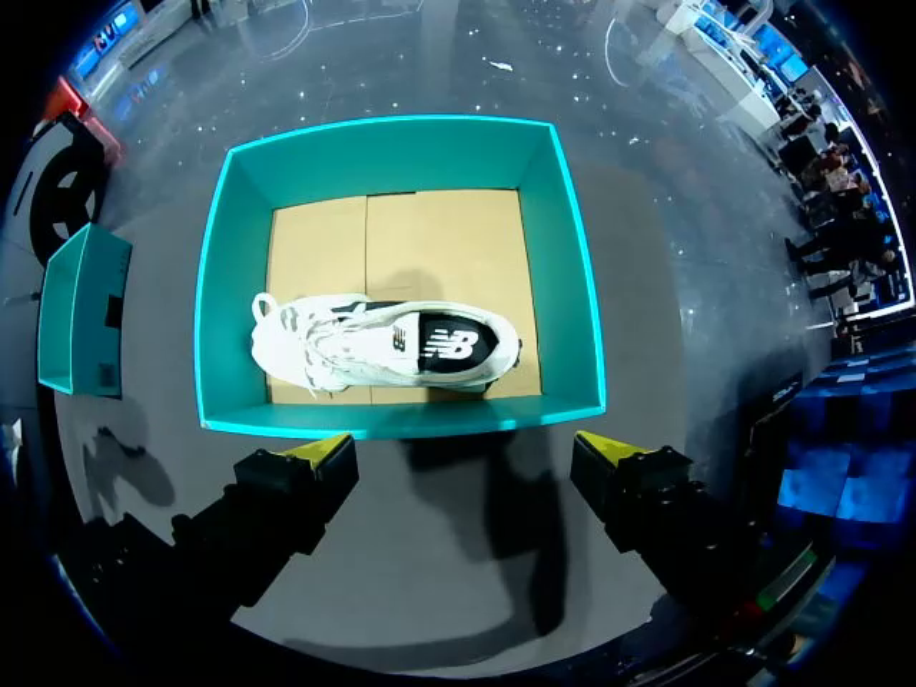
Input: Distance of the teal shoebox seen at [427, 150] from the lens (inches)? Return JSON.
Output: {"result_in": 11.8}
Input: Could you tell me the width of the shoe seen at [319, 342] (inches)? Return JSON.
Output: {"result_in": 2.9}
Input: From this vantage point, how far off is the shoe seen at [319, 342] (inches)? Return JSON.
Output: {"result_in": 10.4}
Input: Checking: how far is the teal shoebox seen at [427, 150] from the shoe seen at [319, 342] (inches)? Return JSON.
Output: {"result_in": 9.3}
